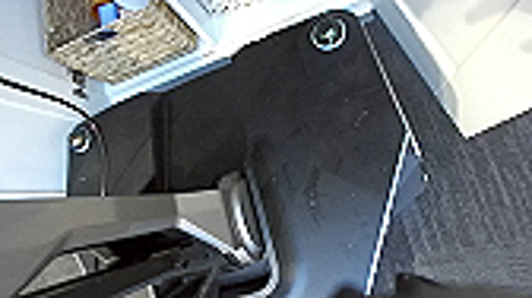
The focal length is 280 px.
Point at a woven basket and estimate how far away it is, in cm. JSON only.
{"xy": [112, 52], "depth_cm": 68.8}
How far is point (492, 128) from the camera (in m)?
0.591
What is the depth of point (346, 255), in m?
0.373
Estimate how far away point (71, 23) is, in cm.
74.0
